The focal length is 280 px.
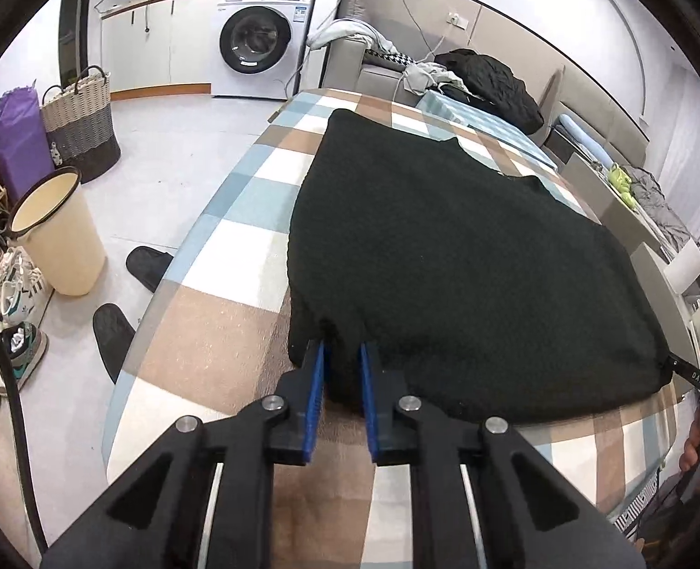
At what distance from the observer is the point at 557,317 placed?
7.85 inches

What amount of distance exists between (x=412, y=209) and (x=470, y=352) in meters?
0.129

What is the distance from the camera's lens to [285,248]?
207mm

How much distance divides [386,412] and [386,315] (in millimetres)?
84

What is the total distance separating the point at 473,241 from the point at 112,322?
0.814m

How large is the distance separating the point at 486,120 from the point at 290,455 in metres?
1.592

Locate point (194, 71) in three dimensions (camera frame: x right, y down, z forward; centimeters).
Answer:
(-116.9, -159.4, 143.0)

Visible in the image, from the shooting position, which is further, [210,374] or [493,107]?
[493,107]

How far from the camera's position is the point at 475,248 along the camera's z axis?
0.222 m

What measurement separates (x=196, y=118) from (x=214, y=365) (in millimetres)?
1852

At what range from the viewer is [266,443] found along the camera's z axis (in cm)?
6.5

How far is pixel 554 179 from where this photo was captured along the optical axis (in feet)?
1.767

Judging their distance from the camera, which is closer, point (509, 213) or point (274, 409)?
point (274, 409)

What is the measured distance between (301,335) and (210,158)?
4.289 ft

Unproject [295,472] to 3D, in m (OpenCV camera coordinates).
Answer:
(-0.027, 0.094, 0.116)

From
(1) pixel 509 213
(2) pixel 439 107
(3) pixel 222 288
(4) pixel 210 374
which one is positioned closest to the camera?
(4) pixel 210 374

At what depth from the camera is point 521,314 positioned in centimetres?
19.1

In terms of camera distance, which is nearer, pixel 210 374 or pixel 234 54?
pixel 210 374

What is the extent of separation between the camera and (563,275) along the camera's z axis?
242mm

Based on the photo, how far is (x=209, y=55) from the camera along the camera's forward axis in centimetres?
133.7

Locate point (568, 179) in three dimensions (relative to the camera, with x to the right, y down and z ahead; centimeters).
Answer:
(94.1, -43.7, 87.9)

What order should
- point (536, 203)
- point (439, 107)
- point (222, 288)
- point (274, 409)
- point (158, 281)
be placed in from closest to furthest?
1. point (274, 409)
2. point (222, 288)
3. point (536, 203)
4. point (158, 281)
5. point (439, 107)

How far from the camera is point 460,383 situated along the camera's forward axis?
0.147 meters
